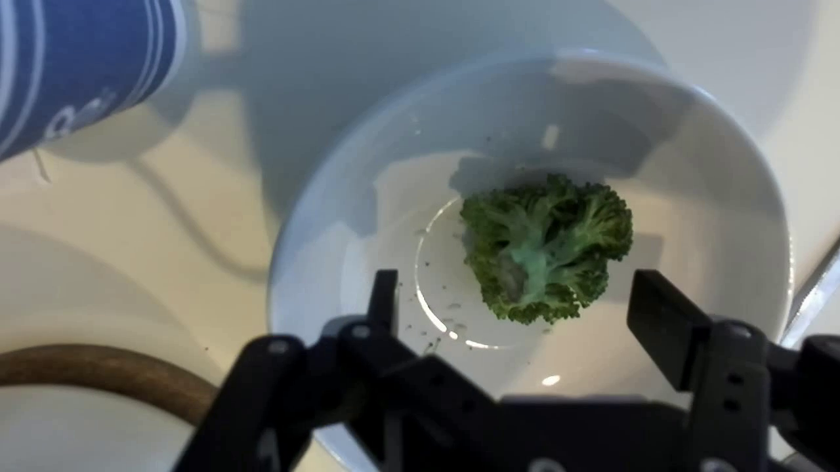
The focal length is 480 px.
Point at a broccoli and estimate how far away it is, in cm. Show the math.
Pixel: (545, 249)
Edges: (471, 270), (632, 227)
Size in the image = sqrt((632 - 471)^2 + (270 - 227)^2) = 167 px
Physical size ≈ 6.3 cm
Depth = focal length * physical size / size in the image = 480 * 6.3 / 167 = 18.1 cm
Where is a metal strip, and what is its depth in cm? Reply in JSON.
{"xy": [814, 297], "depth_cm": 23.0}
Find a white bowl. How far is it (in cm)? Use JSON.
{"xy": [735, 216], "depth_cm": 16.9}
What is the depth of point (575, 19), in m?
0.18
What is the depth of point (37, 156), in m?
0.19
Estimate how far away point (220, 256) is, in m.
0.21
